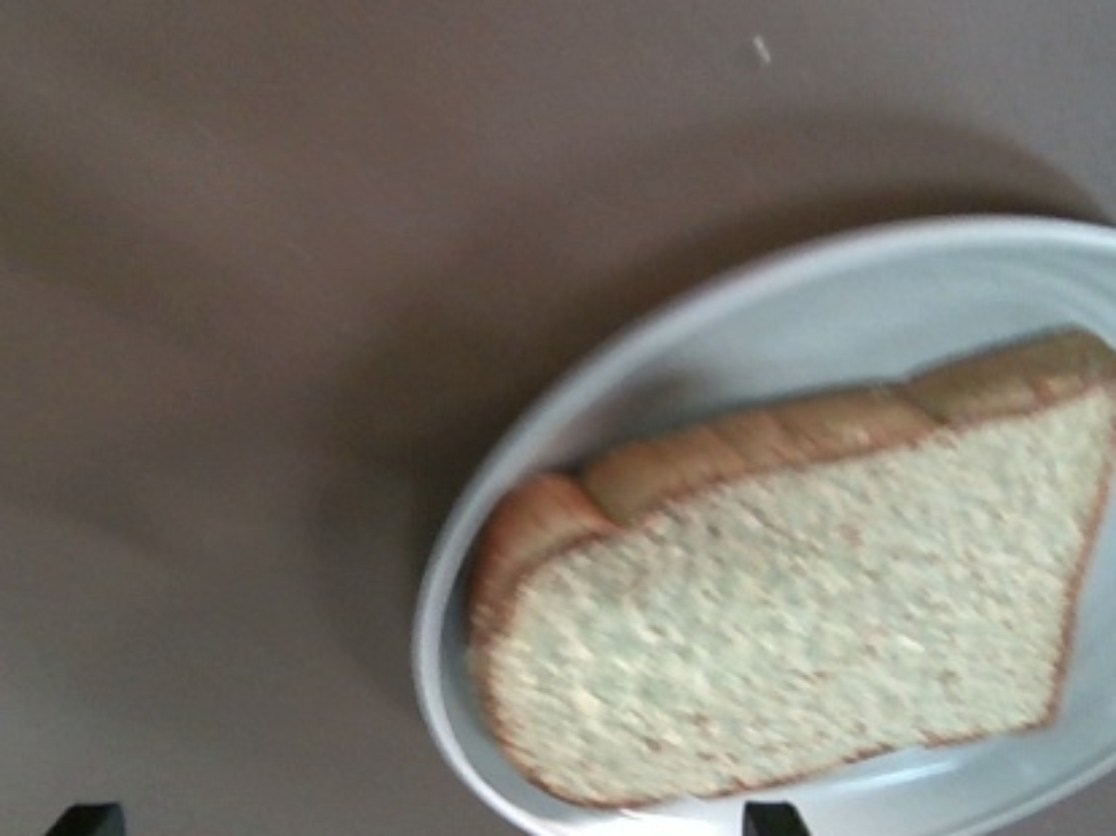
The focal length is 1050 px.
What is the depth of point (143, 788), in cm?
28.1
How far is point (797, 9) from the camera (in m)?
0.174
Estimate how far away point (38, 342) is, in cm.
19.7
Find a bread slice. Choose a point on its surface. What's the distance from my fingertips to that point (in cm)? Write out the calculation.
Where the fingertips would meet: pixel (438, 825), depth ≈ 16.4 cm
Bread slice: pixel (783, 592), depth ≈ 22.4 cm
Ahead = object depth - fingertip depth = 22.4 - 16.4 = 6.0 cm
Right of the fingertips ≈ 7.1 cm
Down from the fingertips ≈ -2.7 cm
Distance = √(ahead² + right² + down²) = √(6.0² + 7.1² + (-2.7)²) = 9.7 cm
